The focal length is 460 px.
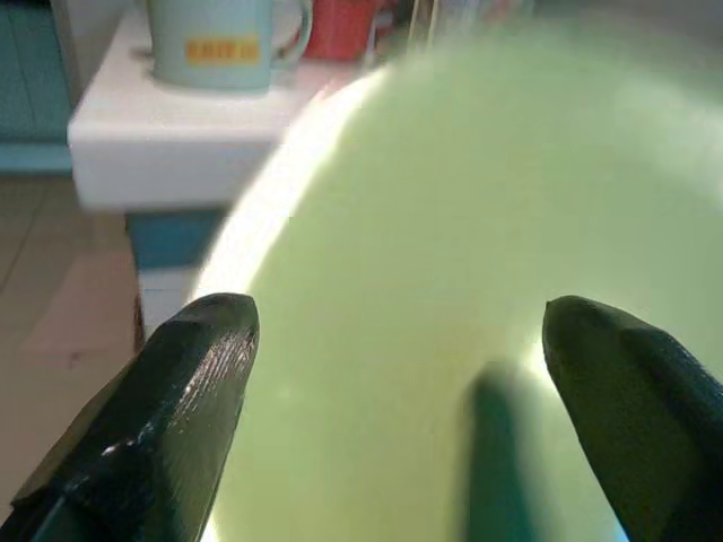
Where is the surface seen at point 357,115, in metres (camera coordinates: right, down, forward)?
(-0.002, -0.046, 0.136)

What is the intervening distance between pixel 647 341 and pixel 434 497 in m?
0.057

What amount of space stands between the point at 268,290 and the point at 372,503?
0.180 feet

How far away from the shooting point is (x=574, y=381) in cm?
8.9

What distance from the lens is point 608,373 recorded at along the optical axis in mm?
77

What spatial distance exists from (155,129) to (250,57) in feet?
0.403

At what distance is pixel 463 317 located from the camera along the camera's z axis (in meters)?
0.121

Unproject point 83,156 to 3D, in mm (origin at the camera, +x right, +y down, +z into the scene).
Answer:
(-132, -55, 216)

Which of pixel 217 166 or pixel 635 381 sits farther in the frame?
pixel 217 166

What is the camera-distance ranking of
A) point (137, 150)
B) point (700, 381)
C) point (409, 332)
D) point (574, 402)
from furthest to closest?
point (137, 150)
point (409, 332)
point (574, 402)
point (700, 381)

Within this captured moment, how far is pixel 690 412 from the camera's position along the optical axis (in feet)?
0.213

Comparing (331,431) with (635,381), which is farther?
(331,431)

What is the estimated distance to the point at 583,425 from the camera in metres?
0.089

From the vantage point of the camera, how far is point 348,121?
0.444 feet

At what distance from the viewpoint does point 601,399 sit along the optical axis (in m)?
0.080

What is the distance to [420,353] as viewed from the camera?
11.7 cm

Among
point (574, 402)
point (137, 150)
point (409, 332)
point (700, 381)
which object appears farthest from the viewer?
point (137, 150)

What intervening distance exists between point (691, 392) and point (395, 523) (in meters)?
0.063

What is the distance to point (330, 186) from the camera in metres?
0.131

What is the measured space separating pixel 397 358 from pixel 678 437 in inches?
2.45

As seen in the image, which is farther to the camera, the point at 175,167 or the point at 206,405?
the point at 175,167

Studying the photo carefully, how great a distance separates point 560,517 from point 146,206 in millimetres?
227

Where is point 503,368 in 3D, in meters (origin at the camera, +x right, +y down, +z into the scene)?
(0.035, 0.024, 0.116)
